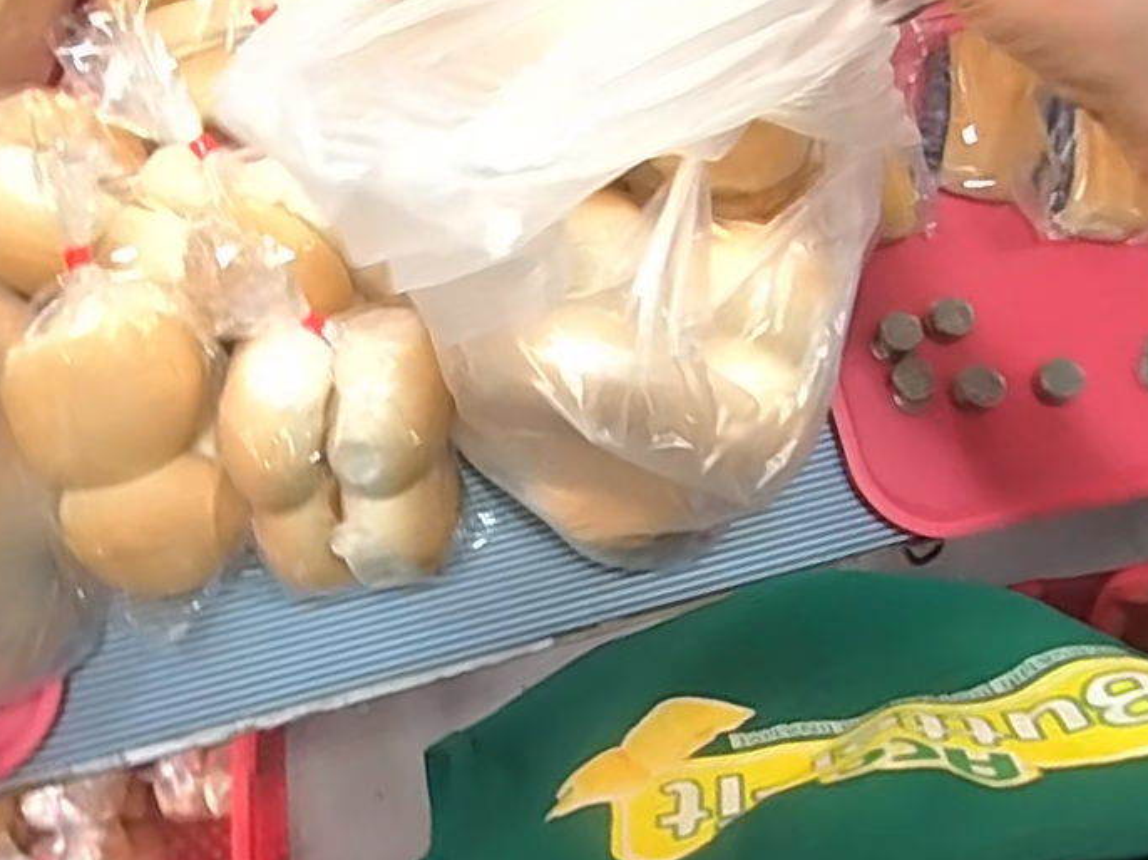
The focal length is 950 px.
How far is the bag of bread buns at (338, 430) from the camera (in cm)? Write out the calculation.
Edge pixels: (338, 315), (338, 592)
Real size ≈ 13.3 cm
Apparent size = 592 − 315 = 277 px
Depth = focal length × real size ÷ apparent size = 950 × 13.3 ÷ 277 = 45.6 cm
